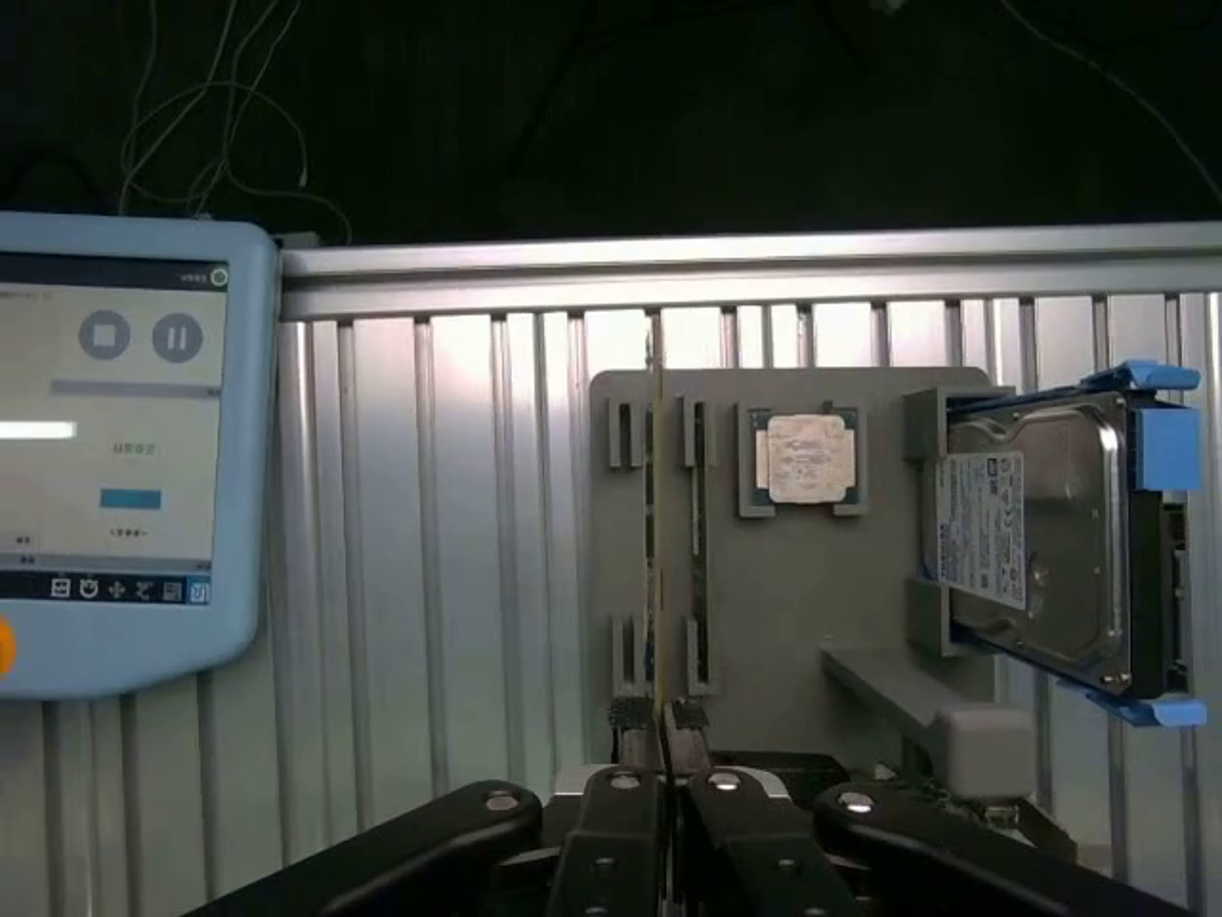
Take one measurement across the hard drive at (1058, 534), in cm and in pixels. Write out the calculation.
True span ≈ 10.3 cm
Edge pixels: (1055, 394), (1062, 675)
Span in the image = sqrt((1062 - 1055)^2 + (675 - 394)^2) = 281 px
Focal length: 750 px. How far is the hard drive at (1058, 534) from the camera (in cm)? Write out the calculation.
Depth = focal length * true span / span in the image = 750 * 10.3 / 281 = 27.5 cm
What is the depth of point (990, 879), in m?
0.08
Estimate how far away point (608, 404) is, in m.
0.38
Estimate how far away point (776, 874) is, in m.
0.08
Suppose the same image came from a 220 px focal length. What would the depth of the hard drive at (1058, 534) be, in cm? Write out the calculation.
Depth = focal length * true span / span in the image = 220 * 10.3 / 281 = 8.1 cm
